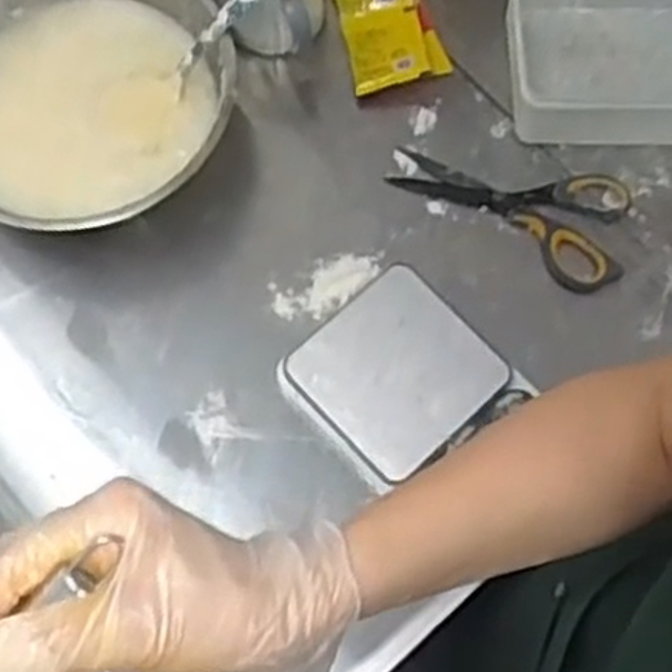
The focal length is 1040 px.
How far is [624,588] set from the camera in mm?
542

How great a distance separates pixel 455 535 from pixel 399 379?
0.316 metres

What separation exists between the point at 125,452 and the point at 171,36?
32.9 cm

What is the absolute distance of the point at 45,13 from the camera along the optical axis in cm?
82.5

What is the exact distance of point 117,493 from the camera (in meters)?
0.388

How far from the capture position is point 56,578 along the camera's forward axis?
0.375 meters

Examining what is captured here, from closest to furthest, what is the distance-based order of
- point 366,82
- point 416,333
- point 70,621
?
point 70,621
point 416,333
point 366,82

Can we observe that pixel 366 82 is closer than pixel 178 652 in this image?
No

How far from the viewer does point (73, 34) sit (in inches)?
32.43

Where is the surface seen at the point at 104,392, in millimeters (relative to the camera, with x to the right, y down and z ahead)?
(-170, 41, 783)

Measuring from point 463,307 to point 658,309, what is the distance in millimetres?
151

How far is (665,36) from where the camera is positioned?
0.867 metres

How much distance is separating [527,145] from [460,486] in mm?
458

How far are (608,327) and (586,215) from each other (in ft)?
0.301

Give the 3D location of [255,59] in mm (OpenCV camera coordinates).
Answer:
(-67, -228, 860)

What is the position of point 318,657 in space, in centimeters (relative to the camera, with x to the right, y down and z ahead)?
(-0.7, 12.4, 41.0)

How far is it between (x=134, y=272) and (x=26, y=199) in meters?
0.098

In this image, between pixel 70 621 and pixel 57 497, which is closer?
pixel 70 621

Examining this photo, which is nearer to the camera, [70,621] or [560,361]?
[70,621]

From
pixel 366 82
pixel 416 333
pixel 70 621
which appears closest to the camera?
pixel 70 621

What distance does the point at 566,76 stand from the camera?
0.866 meters

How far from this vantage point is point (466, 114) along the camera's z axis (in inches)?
33.39

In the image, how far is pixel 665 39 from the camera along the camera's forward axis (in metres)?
0.867
